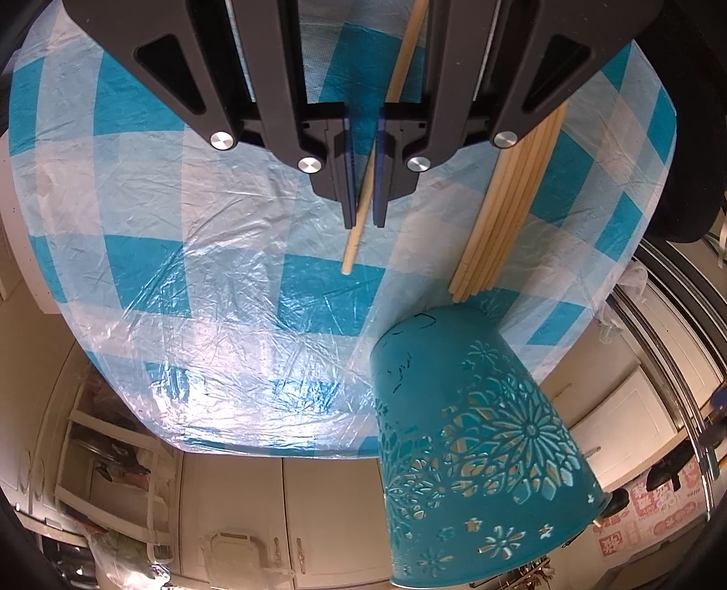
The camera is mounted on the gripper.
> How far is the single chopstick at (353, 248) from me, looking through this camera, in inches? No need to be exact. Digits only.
6
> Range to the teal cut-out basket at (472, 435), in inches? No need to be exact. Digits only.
4
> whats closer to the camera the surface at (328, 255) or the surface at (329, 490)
surface at (328, 255)
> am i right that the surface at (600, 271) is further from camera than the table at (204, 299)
yes
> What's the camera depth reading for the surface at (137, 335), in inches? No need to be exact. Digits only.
6
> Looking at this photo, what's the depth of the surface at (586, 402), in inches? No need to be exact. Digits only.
31
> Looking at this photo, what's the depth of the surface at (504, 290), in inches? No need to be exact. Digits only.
7
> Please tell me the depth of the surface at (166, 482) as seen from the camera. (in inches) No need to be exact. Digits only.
21
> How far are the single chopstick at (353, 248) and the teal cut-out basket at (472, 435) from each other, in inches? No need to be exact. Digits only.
4
